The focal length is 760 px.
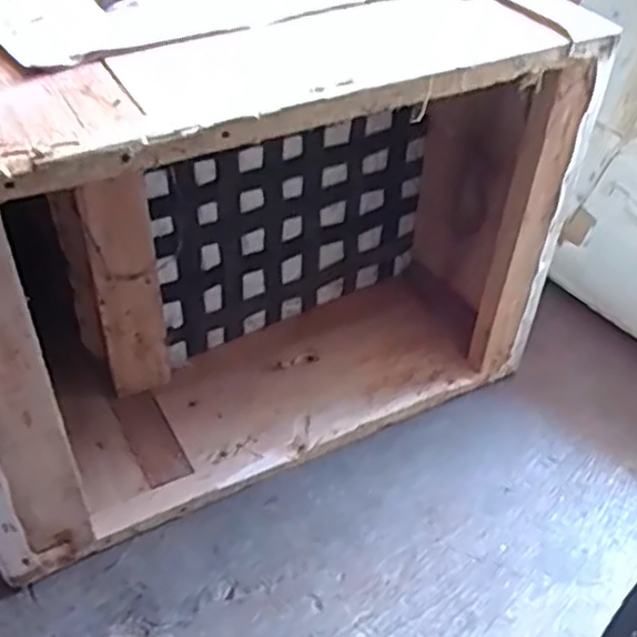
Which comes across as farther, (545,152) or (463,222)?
(463,222)

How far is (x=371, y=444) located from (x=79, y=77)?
0.568 meters

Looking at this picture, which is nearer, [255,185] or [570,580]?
[570,580]

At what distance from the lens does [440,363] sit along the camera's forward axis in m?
1.067

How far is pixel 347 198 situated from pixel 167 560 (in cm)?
53.4

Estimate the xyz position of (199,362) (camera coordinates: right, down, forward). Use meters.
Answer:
(-0.165, 0.062, 1.048)

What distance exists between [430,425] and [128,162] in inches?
23.28

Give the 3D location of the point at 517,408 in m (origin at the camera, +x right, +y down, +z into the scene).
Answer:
(0.280, 0.128, 1.061)

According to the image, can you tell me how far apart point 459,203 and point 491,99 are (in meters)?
0.189

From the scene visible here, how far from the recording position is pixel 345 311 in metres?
1.149

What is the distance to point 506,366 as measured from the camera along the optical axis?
1.079 m

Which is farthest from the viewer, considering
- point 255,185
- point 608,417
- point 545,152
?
point 608,417

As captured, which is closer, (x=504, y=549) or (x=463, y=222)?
(x=504, y=549)

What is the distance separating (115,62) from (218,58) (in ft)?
0.310

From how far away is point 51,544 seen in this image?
80.7cm

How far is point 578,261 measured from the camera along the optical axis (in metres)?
1.181

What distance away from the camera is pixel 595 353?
1135mm

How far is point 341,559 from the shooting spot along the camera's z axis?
87.0cm

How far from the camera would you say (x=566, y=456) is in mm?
1005

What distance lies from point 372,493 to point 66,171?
1.840 feet

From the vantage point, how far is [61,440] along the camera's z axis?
28.30 inches

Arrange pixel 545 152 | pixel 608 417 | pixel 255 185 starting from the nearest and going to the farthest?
pixel 545 152, pixel 255 185, pixel 608 417

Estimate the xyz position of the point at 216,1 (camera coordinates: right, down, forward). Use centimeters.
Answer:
(-10.7, -33.3, 80.3)
